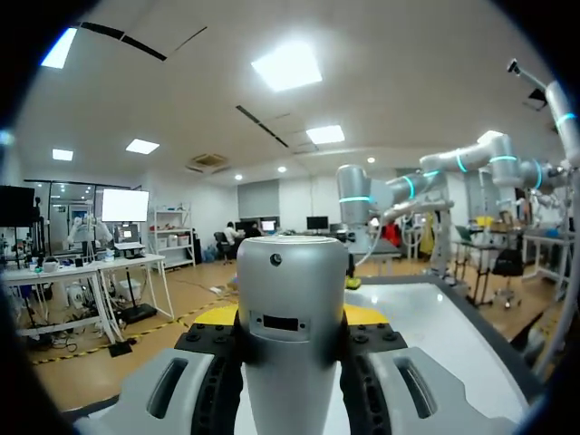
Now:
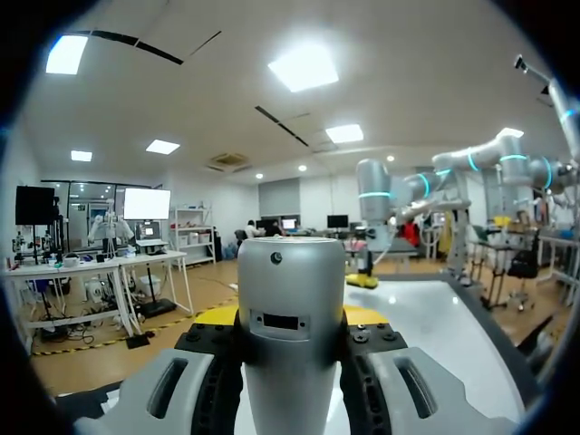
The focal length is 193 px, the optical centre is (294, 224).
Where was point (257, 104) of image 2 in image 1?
[239, 104]
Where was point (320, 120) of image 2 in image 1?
[301, 121]
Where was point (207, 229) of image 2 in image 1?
[187, 231]
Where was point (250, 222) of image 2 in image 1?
[229, 224]
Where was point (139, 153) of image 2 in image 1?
[118, 153]
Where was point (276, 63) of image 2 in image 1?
[260, 62]
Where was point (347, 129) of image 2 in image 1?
[328, 130]
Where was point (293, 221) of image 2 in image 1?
[272, 223]
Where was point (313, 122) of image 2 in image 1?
[293, 123]
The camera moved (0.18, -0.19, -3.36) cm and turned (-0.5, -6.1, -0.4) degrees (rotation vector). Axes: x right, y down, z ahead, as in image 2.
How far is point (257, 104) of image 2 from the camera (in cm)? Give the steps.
Match in image 1: (239, 104)
Lens distortion: too large to triangulate
Depth ≈ 222.9 cm
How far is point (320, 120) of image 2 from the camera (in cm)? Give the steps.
Match in image 1: (301, 121)
Lens distortion: too large to triangulate
Depth ≈ 277.7 cm
